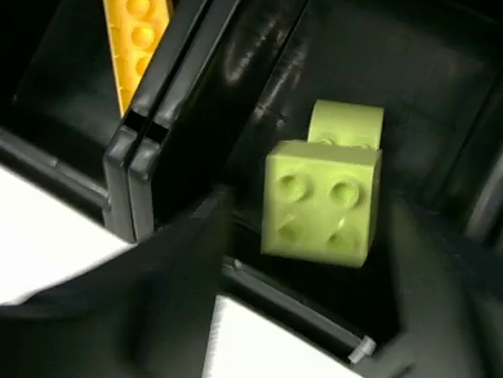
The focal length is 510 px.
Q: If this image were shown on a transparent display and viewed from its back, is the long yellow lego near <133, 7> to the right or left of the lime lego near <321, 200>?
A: Right
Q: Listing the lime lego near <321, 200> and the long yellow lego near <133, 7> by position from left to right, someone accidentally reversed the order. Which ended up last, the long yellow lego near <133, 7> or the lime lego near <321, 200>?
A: The long yellow lego
